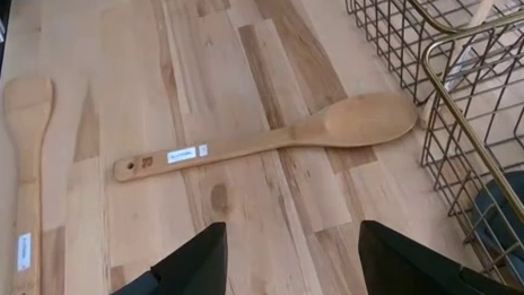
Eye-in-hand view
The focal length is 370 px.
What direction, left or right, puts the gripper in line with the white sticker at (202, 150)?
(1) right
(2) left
2
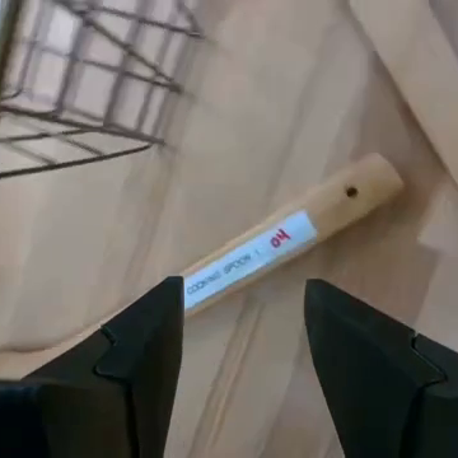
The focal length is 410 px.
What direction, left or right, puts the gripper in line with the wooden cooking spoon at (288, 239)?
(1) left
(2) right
2
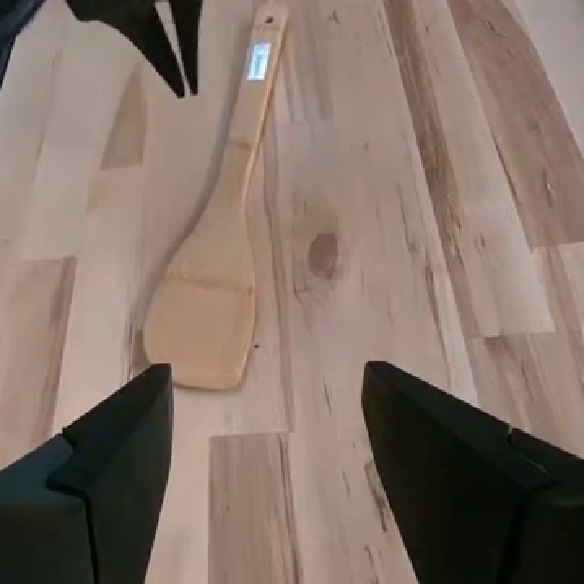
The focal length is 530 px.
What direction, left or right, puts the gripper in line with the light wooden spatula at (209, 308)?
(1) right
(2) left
2
